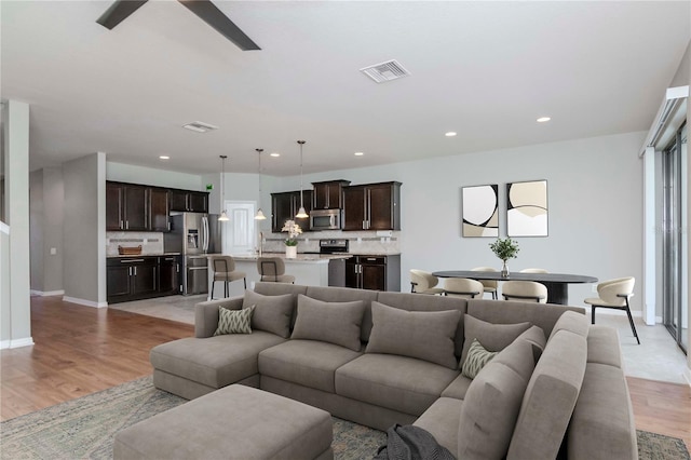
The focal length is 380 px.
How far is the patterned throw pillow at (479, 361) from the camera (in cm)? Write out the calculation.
Opposite edges: (484, 347), (464, 376)
True size ≈ 20.9 cm
Apparent size = √((484 - 464)² + (376 - 347)²) = 35 px
Depth = focal length · true size / apparent size = 380 · 20.9 / 35 = 226.9 cm
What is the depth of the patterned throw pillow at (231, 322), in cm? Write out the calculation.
Opposite edges: (214, 335), (254, 306)
True size ≈ 43.5 cm
Apparent size = √((254 - 214)² + (335 - 306)²) = 49 px
Depth = focal length · true size / apparent size = 380 · 43.5 / 49 = 337.3 cm
